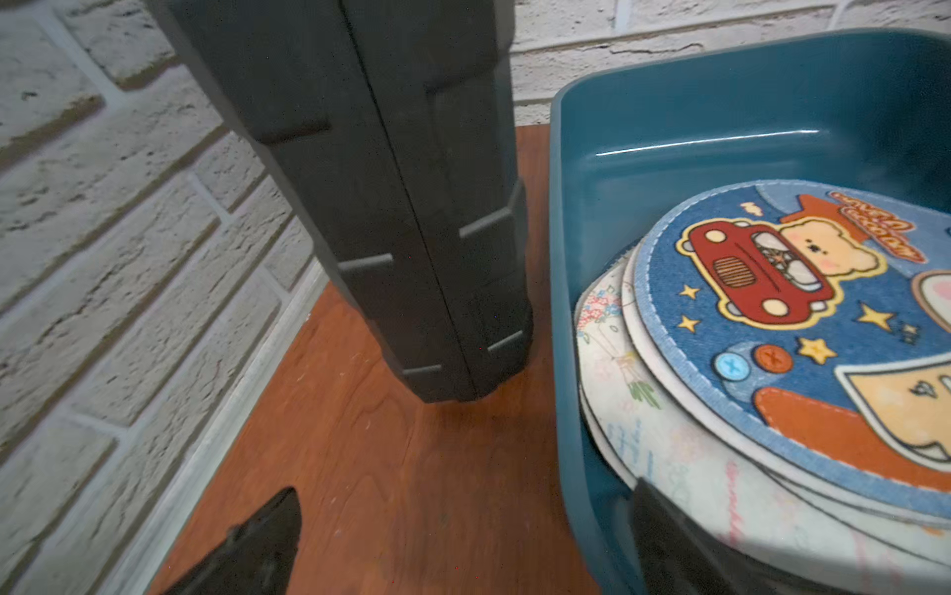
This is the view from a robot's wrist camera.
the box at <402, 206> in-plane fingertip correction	18 millimetres left / 69 millimetres up
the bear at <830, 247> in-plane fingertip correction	193 millimetres right / 34 millimetres up
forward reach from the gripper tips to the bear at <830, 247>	108 millimetres
